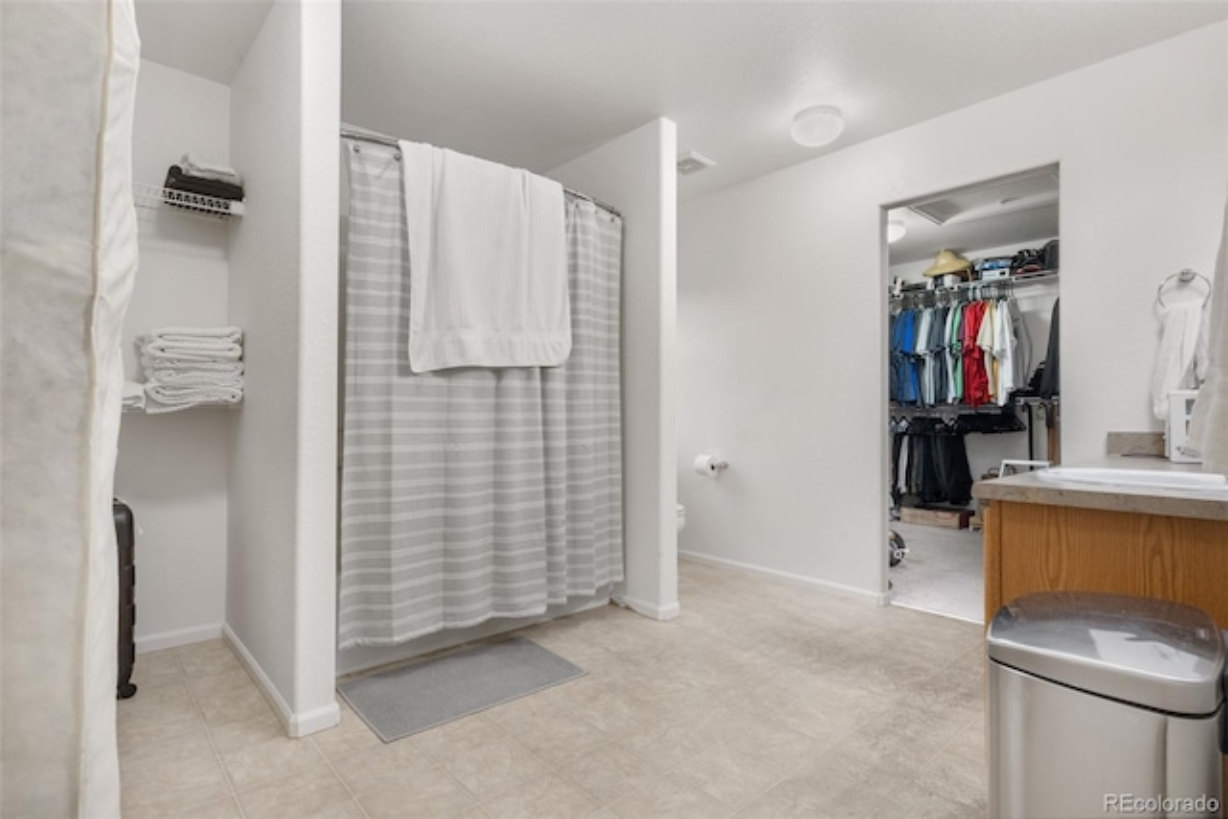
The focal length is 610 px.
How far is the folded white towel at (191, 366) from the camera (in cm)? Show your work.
Endpoints: (139, 366), (243, 366)
True span ≈ 37.5 cm
Span in the image = 243 − 139 = 104 px
Distance from the camera = focal length × true span ÷ span in the image = 610 × 37.5 ÷ 104 = 220.0 cm
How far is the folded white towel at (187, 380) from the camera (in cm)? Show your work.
Endpoints: (145, 379), (243, 379)
True span ≈ 35.6 cm
Span in the image = 243 − 145 = 98 px
Distance from the camera = focal length × true span ÷ span in the image = 610 × 35.6 ÷ 98 = 221.6 cm
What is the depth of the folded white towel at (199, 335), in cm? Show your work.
Endpoints: (143, 334), (242, 337)
True span ≈ 36.5 cm
Span in the image = √((242 − 143)² + (337 − 334)²) = 99 px
Distance from the camera = focal length × true span ÷ span in the image = 610 × 36.5 ÷ 99 = 224.9 cm
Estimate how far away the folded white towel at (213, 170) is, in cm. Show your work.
Endpoints: (175, 164), (243, 183)
True span ≈ 25.7 cm
Span in the image = √((243 − 175)² + (183 − 164)²) = 71 px
Distance from the camera = focal length × true span ÷ span in the image = 610 × 25.7 ÷ 71 = 220.8 cm
